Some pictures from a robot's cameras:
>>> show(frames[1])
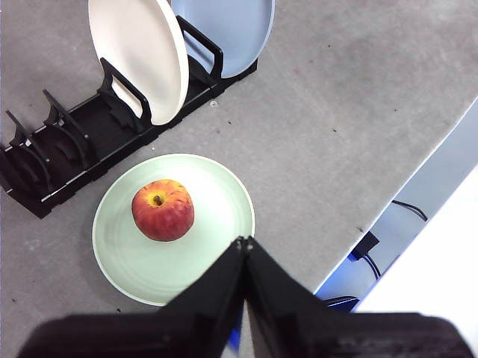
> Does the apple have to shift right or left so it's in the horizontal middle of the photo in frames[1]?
Right
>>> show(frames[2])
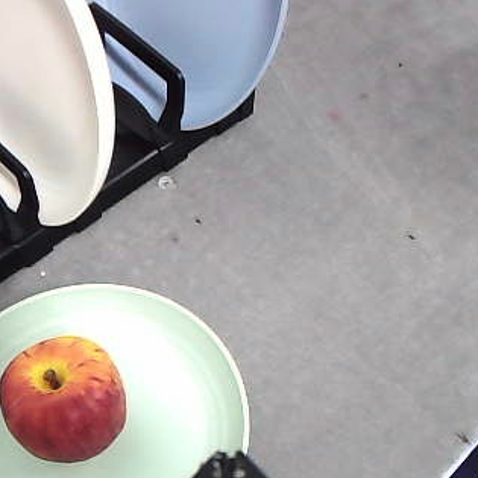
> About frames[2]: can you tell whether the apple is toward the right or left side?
Left
